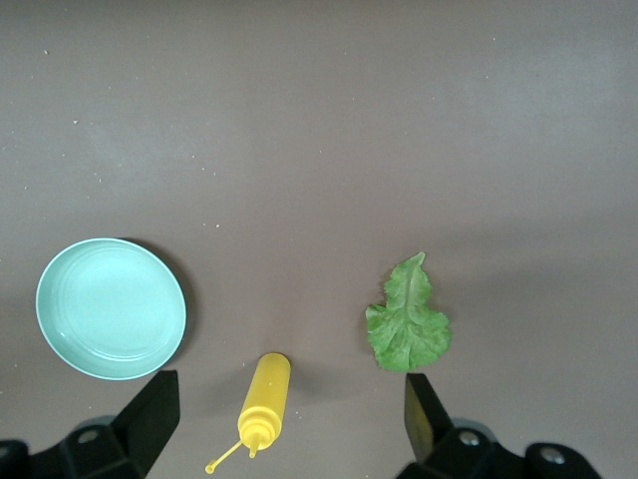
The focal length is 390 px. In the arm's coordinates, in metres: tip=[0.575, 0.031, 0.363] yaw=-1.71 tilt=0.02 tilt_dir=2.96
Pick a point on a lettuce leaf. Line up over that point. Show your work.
Lettuce leaf: at (409, 334)
Going straight down, the gripper lands at: (311, 248)
Error right in the picture ≈ 0.134 m
Error up in the picture ≈ -0.121 m
Picture right, in the arm's axes = (cos(yaw), sin(yaw)) = (cos(-1.71), sin(-1.71)) = (-0.139, -0.990)
Picture up, in the arm's axes = (-sin(yaw), cos(yaw)) = (0.990, -0.139)
Move = error right × picture right + error up × picture up = 0.134 × (-0.139, -0.990) + (-0.121) × (0.990, -0.139) = (-0.138, -0.116) m
Goal = tip + move = (0.575, 0.031) + (-0.138, -0.116) = (0.437, -0.085) m
Distance to move = √((-0.138)² + (-0.116)²) = 0.180 m
Lined up before the move (within 0.02 m)? 0.180 ≥ 0.02, so no
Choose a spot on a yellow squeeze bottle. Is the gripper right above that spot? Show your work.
Yellow squeeze bottle: at (260, 419)
Going straight down, the gripper lands at: (311, 248)
Error right in the picture ≈ -0.053 m
Error up in the picture ≈ -0.160 m
Picture right, in the arm's axes = (cos(yaw), sin(yaw)) = (cos(-1.71), sin(-1.71)) = (-0.139, -0.990)
Picture up, in the arm's axes = (-sin(yaw), cos(yaw)) = (0.990, -0.139)
Move = error right × picture right + error up × picture up = -0.053 × (-0.139, -0.990) + (-0.160) × (0.990, -0.139) = (-0.151, 0.075) m
Goal = tip + move = (0.575, 0.031) + (-0.151, 0.075) = (0.424, 0.106) m
Distance to move = √((-0.151)² + 0.075²) = 0.169 m
Lined up (within 0.02 m)? 0.169 ≥ 0.02, so no
